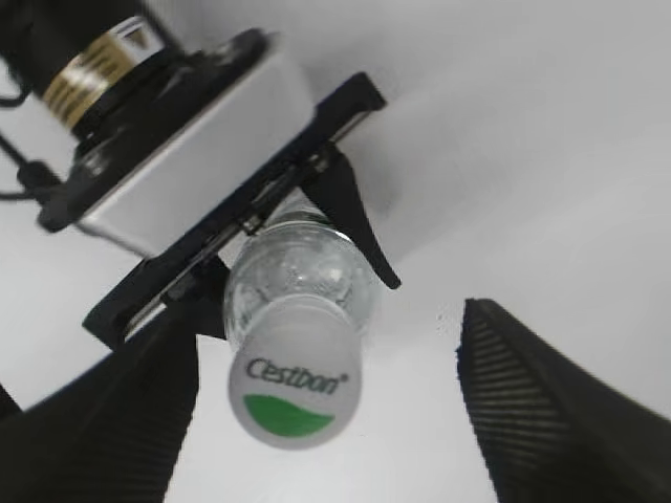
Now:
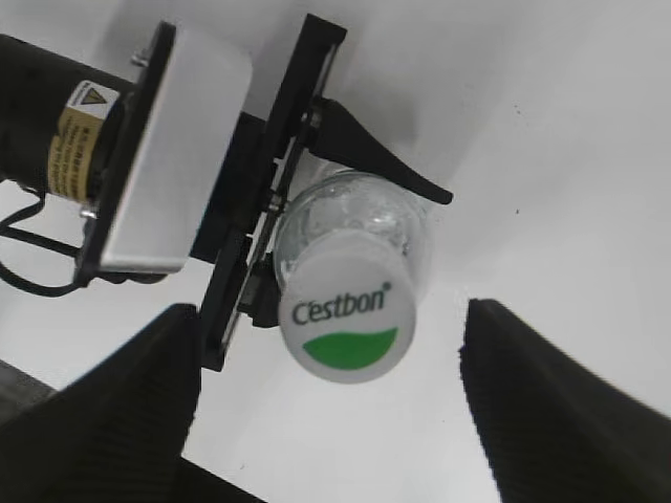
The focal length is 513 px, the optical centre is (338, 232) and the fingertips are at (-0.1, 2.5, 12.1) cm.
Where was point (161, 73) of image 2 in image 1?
[236, 79]
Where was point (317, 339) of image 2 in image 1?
[260, 395]
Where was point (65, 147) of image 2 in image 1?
[84, 70]
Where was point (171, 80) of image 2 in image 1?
[242, 92]
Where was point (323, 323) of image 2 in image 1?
[272, 384]
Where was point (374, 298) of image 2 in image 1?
[328, 383]
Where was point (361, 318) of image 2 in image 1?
[308, 395]
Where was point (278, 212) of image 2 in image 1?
[250, 232]
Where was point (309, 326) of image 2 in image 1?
[258, 382]
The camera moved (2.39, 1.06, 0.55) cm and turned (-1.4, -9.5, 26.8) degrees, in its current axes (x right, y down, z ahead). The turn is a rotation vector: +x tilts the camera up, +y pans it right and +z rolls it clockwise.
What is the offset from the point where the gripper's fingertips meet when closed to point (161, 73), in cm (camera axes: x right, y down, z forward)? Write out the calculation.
Same point in image 1: (236, 79)
Lens distortion: small
With the camera's turn undone = (236, 79) rotated by (1.4, 9.5, -26.8) degrees = (260, 112)
Shift in x = 260 − 161 = 99 px
Pixels from centre = 260 − 338 = -78 px
Depth = (focal length × move right − pixels from centre × move ahead) / shift = (513 × 2.39 − (-78) × 0.55) / 99 = (1226.07 − (-42.9)) / 99 = 1268.97 / 99 = 12.8 cm
Right of the camera = (x − centre x) × depth / focal length = (161 − 338) × 12.8 / 513 = -4.4 cm
Down from the camera = (y − centre y) × depth / focal length = (73 − 232) × 12.8 / 513 = -4.0 cm
Offset = (right, down, depth) − fingertips = (-4.4, -4.0, 12.8) − (-0.1, 2.5, 12.1) = (-4.3, -6.5, 0.7) cm
Between the fingers? no
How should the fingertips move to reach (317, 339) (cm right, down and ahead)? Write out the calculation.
Same point in image 1: (260, 395)
Lens distortion: small
With the camera's turn undone = (260, 395) rotated by (1.4, 9.5, -26.8) degrees = (421, 380)
Shift in x = 421 − 317 = 104 px
Pixels from centre = 421 − 338 = 83 px
Depth = (focal length × move right − pixels from centre × move ahead) / shift = (513 × 2.39 − 83 × 0.55) / 104 = (1226.07 − 45.65) / 104 = 1180.42 / 104 = 11.4 cm
Right of the camera = (x − centre x) × depth / focal length = (317 − 338) × 11.4 / 513 = -0.5 cm
Down from the camera = (y − centre y) × depth / focal length = (339 − 232) × 11.4 / 513 = 2.4 cm
Offset = (right, down, depth) − fingertips = (-0.5, 2.4, 11.4) − (-0.1, 2.5, 12.1) = (-0.4, -0.1, -0.7) cm
Between the fingers? yes
